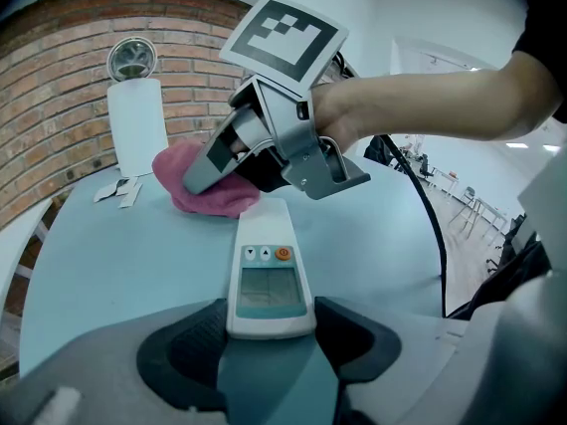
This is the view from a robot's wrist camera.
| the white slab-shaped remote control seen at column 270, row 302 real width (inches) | 2.0 |
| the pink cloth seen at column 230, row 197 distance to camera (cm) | 15.4 |
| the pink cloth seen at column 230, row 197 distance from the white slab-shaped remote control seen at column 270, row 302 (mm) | 110 |
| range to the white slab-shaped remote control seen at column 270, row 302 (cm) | 8.6 |
